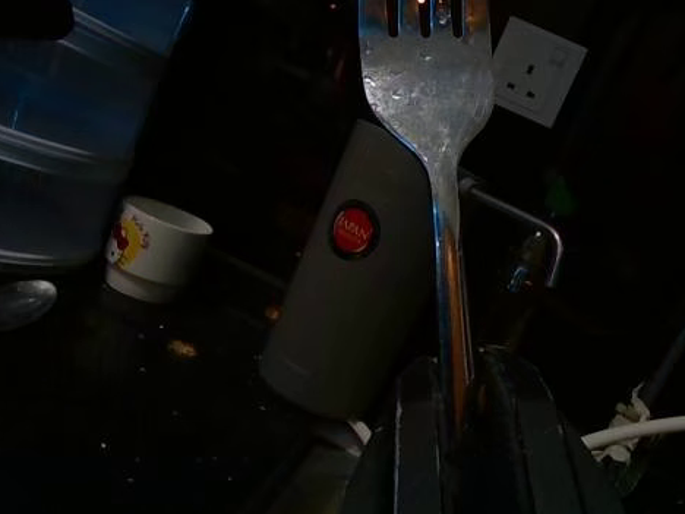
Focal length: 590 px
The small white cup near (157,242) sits 21.3 in from the camera.
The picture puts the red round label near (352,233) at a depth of 18.9 in.
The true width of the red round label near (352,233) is 1.4 in.
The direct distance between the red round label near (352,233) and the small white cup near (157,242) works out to 7.7 in.
